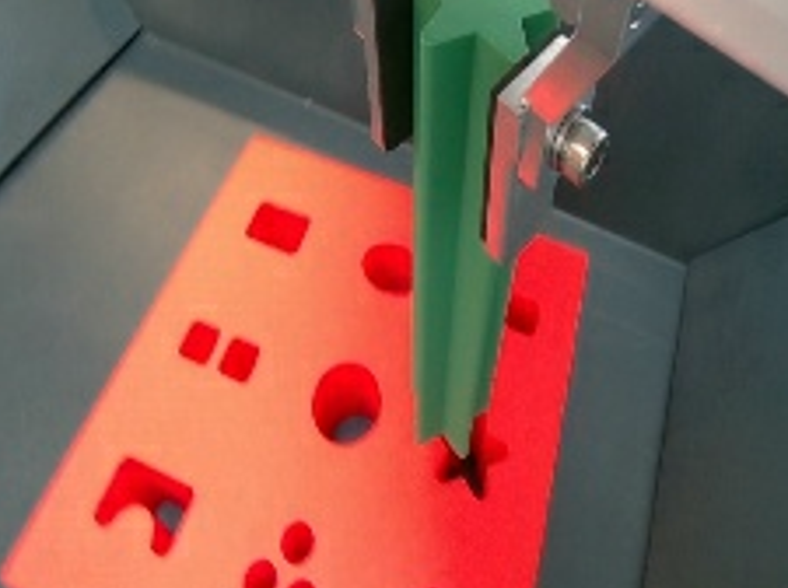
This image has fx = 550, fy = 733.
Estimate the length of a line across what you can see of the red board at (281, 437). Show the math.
True size ≈ 22.8 cm
Opposite edges: (112, 376), (540, 531)
Apparent size = √((540 − 112)² + (531 − 376)²) = 455 px
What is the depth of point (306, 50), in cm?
42.3
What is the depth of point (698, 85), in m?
0.33
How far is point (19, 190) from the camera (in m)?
0.41
